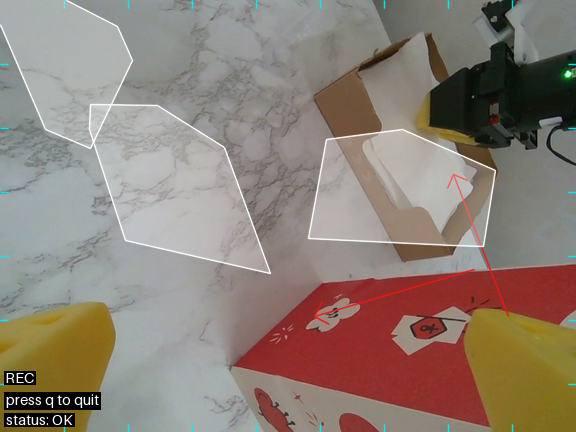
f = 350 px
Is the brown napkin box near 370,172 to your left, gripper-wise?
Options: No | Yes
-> No
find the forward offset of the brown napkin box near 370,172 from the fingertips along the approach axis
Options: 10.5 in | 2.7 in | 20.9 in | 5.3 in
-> 10.5 in
